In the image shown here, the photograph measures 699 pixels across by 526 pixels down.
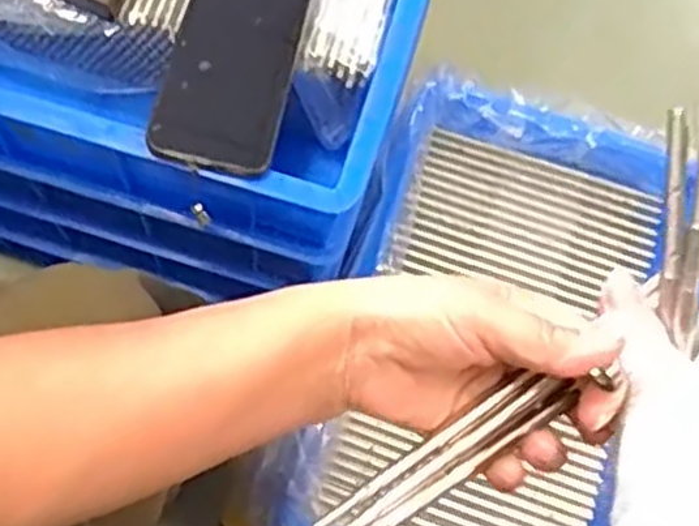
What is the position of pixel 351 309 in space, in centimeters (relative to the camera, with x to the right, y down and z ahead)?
(-0.1, 2.1, 38.3)

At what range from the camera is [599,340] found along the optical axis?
364mm

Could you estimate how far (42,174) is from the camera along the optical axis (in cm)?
60.7

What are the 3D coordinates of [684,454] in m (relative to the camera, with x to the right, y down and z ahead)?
(0.132, 0.078, 0.370)

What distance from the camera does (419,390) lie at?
397 mm

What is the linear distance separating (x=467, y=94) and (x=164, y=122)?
330 millimetres

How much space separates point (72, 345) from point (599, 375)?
0.224m

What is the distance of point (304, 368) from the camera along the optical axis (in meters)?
0.378

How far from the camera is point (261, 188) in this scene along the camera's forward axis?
0.505m

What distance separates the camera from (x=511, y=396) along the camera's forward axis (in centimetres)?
41.0

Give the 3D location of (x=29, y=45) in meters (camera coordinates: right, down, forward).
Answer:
(-0.239, -0.161, 0.605)

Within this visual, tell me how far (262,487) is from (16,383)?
35.6cm

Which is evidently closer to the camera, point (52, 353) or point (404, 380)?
point (52, 353)

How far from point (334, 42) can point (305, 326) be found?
0.777 ft

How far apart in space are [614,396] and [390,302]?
0.323 ft

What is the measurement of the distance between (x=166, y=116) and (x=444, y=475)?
0.851ft

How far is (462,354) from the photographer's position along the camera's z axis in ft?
1.233

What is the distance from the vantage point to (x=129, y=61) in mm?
601

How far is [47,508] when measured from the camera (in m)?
0.344
